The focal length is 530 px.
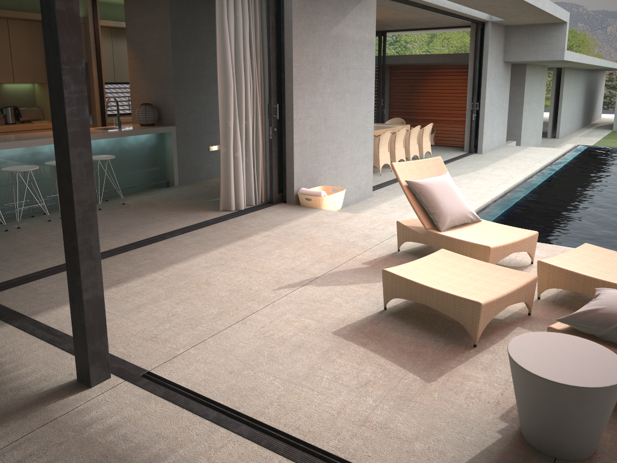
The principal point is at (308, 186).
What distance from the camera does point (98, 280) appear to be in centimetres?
273

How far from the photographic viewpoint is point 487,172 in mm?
11006

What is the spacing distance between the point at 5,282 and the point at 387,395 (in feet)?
10.4

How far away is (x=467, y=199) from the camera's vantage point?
8.48 metres

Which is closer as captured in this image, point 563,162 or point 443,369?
point 443,369

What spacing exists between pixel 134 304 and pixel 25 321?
0.70m

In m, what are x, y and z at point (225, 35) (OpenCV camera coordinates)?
(-0.95, -1.73, 6.10)

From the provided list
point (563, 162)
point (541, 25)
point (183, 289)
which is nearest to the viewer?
point (183, 289)

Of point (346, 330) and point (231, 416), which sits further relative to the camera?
point (346, 330)

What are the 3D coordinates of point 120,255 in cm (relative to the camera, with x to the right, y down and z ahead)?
(-173, 64, 491)

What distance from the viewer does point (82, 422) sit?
2483 mm

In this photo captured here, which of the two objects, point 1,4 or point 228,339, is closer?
point 228,339

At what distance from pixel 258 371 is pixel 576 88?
87.5 feet

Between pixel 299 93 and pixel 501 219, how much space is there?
3267mm

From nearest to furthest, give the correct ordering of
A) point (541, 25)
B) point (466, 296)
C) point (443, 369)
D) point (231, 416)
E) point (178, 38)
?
point (231, 416), point (443, 369), point (466, 296), point (178, 38), point (541, 25)

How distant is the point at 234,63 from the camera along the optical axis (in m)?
6.36

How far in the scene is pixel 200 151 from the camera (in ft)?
27.5

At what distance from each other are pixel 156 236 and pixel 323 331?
8.67 ft

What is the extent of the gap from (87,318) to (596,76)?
3421 centimetres

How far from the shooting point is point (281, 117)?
6.83 metres

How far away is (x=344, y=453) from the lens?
7.55 feet

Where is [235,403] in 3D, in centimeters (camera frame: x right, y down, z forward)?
(-36, 108, 267)

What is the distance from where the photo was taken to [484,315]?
318 cm
